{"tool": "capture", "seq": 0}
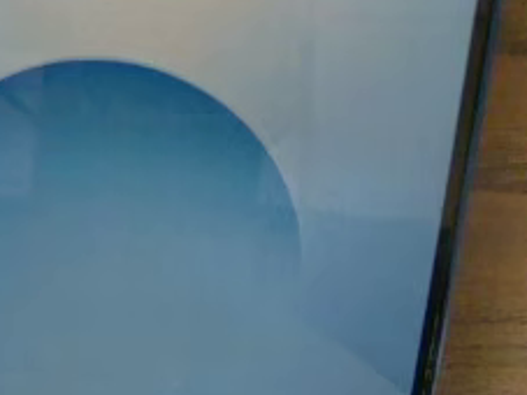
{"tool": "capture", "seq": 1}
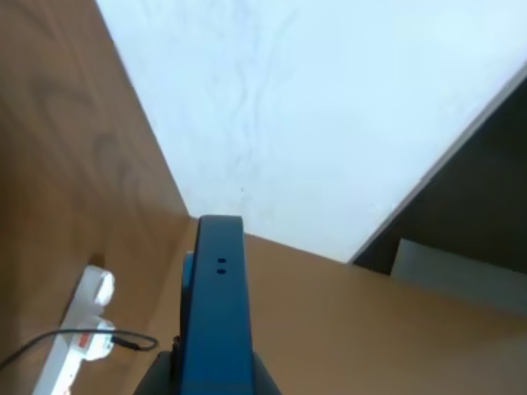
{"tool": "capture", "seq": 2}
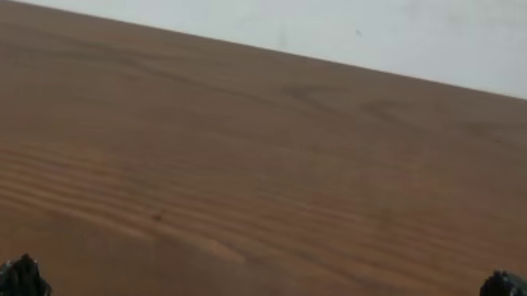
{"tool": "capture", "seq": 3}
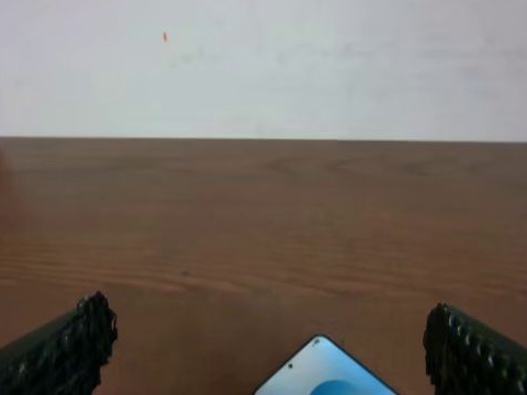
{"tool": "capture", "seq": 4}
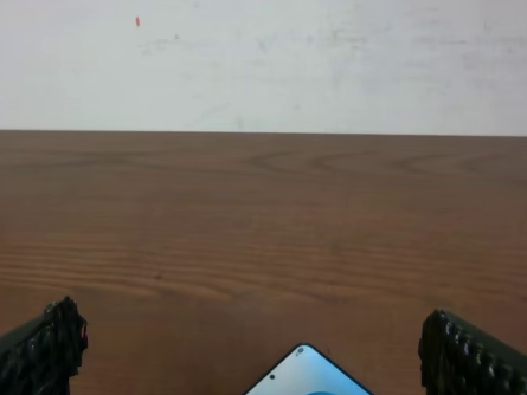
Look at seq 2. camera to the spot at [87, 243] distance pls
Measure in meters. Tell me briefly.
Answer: The depth at the spot at [87, 243] is 0.316 m.
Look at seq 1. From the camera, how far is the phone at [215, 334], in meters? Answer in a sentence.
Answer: Seen from the camera, the phone at [215, 334] lies at a depth of 0.087 m.
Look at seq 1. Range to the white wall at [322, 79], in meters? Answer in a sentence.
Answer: The image puts the white wall at [322, 79] at a depth of 0.447 m.
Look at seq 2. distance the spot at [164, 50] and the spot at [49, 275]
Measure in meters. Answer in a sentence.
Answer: The spot at [164, 50] and the spot at [49, 275] sit about 0.335 m from each other.
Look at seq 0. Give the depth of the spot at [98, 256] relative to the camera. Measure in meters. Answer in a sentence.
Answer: Looking through the camera, the spot at [98, 256] is about 0.078 m away.
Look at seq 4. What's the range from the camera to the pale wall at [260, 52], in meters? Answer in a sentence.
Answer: The distance from the camera to the pale wall at [260, 52] is 0.553 m.
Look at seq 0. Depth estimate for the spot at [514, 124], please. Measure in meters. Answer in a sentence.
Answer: The spot at [514, 124] appears at a camera distance of 0.092 m.
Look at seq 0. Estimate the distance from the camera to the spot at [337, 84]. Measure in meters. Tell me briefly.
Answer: The depth at the spot at [337, 84] is 0.079 m.
